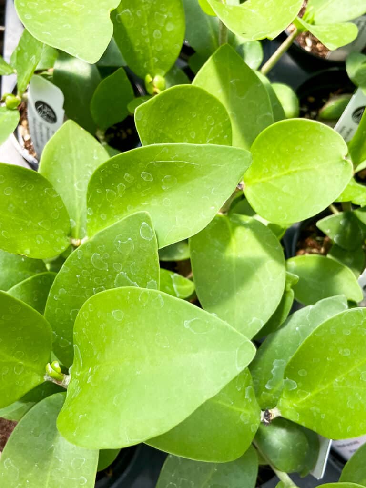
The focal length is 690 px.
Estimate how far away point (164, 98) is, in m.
0.330
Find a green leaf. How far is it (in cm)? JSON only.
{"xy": [145, 366], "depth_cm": 27.8}
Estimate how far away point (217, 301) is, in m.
0.356
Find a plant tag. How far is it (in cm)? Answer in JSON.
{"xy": [43, 111], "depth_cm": 40.8}
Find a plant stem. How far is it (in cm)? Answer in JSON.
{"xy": [279, 53], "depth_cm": 45.1}
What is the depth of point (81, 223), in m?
0.371
